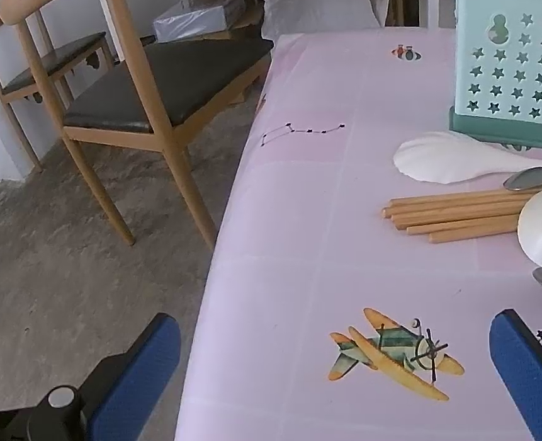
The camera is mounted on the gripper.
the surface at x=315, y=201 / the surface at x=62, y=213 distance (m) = 1.184
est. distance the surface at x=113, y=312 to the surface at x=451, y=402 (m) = 0.853
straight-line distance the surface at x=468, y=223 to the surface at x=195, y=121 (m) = 0.505
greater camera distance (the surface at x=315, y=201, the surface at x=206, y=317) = surface at x=315, y=201
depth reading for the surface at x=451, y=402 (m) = 0.159
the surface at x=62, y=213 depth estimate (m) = 1.193
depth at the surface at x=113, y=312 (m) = 0.860
